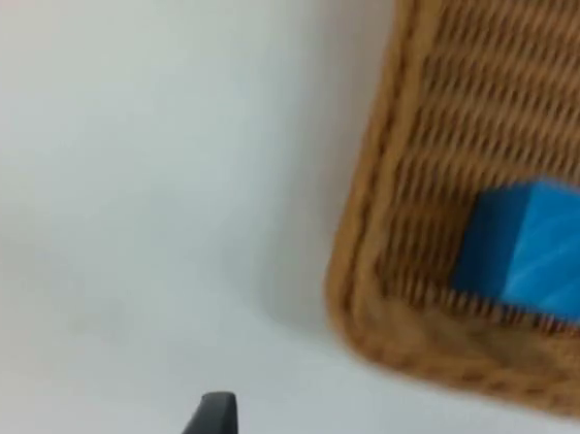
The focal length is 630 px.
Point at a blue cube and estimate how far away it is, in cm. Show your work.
Pixel: (519, 260)
Edge pixels: (514, 304), (548, 182)
Size in pixels = sqrt((548 - 514)^2 + (304 - 182)^2) = 127 px
Physical size: about 5.1 cm
Distance = focal length * physical size / size in pixels = 630 * 5.1 / 127 = 25.3 cm
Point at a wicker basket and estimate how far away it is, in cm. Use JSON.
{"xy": [475, 113], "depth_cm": 29.4}
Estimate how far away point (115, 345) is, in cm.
29.7
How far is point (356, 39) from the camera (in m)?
0.302
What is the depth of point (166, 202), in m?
0.298
